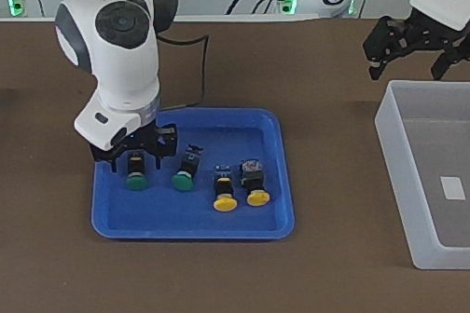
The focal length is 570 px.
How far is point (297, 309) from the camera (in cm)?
88.0
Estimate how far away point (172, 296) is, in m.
0.887
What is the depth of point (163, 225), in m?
0.953
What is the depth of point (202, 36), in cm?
122.3
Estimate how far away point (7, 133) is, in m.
1.066
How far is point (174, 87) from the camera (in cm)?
113.9
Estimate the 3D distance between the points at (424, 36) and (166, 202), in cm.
48.1
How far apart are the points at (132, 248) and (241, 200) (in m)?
0.203
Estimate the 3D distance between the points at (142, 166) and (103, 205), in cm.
10.1
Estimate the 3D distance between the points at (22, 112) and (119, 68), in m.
0.429
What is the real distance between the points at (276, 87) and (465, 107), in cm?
35.9
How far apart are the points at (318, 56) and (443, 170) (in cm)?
33.0
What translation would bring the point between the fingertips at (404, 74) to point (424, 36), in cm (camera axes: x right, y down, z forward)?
-1.0, -4.1, -8.3
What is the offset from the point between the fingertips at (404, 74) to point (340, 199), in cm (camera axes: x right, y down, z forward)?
-3.0, 19.9, 18.4
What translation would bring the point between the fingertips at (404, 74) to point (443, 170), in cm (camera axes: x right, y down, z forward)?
16.6, 15.0, 21.9
